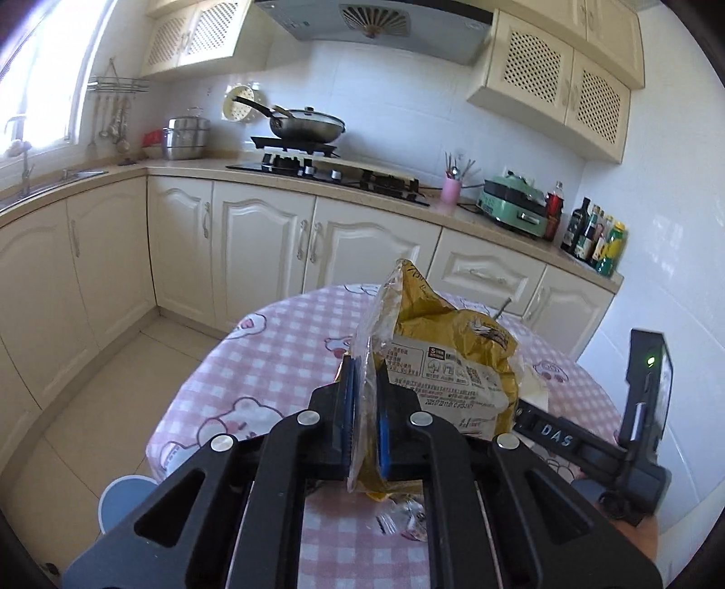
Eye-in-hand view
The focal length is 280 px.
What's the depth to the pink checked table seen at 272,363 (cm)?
~27.0 centimetres
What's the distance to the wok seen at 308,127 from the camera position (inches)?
~37.2 inches
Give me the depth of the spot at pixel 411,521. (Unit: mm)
~152 millimetres
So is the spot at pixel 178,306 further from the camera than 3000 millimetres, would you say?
nope
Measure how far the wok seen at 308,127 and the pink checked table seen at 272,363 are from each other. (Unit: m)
~0.998 metres
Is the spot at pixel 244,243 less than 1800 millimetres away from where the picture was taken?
yep
